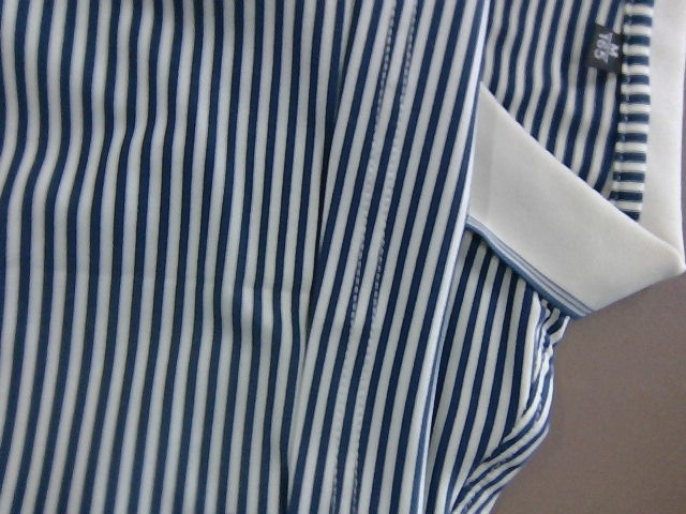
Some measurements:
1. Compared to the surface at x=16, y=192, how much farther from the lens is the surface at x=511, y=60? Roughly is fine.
around 1 in
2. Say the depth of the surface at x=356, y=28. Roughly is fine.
around 6 in
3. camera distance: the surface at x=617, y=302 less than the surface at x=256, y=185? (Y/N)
N
